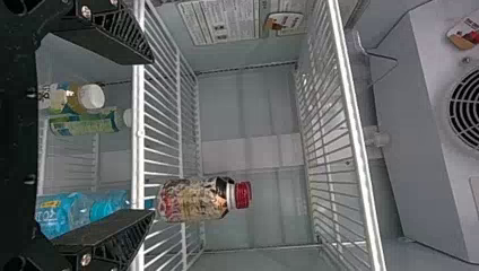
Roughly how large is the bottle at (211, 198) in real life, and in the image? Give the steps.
Actual size: about 13.4 cm
Opposite edges: (158, 202), (250, 196)
Apparent size = sqrt((250 - 158)^2 + (202 - 196)^2) = 92 px
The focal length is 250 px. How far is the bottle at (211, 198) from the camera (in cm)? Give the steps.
Depth = focal length * actual size / apparent size = 250 * 13.4 / 92 = 36.4 cm
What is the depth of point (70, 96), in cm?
38.3
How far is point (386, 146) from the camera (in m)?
0.595
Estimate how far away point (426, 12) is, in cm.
46.1
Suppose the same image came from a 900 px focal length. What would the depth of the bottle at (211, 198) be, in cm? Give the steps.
Depth = focal length * actual size / apparent size = 900 * 13.4 / 92 = 131.1 cm
